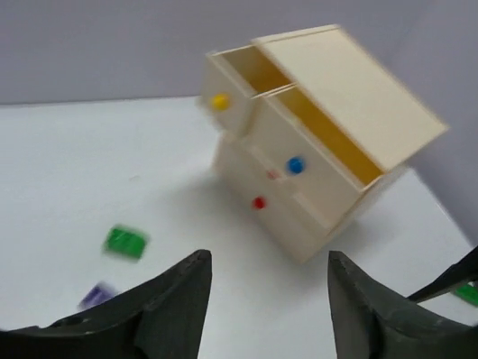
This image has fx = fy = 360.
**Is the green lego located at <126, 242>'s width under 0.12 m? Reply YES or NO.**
YES

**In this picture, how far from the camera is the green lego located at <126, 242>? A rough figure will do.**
46 cm

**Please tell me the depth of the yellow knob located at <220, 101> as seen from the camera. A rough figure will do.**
40 cm

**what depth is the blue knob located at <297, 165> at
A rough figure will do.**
38 cm

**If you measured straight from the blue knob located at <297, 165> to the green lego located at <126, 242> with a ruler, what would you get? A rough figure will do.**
25 cm

